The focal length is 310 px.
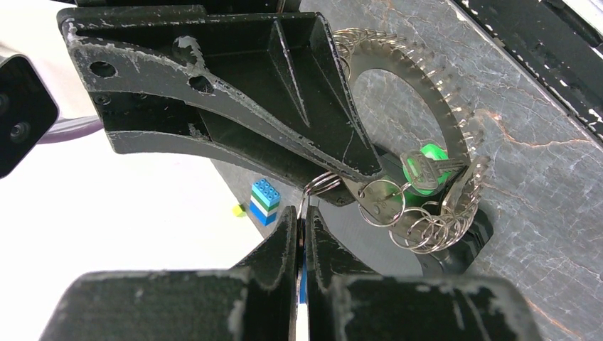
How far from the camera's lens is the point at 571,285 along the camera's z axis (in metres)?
0.328

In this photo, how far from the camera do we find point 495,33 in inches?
11.44

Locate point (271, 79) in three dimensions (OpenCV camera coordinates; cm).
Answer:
(-1.5, -4.1, 13.5)

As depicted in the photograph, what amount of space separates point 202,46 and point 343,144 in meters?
0.071

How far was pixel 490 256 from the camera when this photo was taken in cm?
38.2

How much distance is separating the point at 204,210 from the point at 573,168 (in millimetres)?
791

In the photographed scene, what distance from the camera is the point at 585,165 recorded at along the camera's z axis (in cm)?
28.0

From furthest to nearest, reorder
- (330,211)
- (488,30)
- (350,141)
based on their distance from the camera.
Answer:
(330,211), (488,30), (350,141)

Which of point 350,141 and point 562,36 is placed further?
point 562,36

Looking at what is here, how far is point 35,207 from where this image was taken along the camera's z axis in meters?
0.707

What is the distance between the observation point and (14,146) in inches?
4.92

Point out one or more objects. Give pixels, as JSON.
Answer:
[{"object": "brass key", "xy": [422, 168]}, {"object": "green tag", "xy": [430, 152]}, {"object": "keyring", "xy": [455, 106]}]

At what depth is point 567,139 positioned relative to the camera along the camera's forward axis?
11.10 inches

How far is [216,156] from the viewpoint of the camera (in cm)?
15.6

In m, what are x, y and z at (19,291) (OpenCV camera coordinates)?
(-0.590, 0.247, 0.628)

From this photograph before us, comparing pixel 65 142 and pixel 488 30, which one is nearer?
pixel 488 30

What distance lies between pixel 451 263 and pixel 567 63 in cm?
20.5

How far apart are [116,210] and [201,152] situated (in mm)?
759
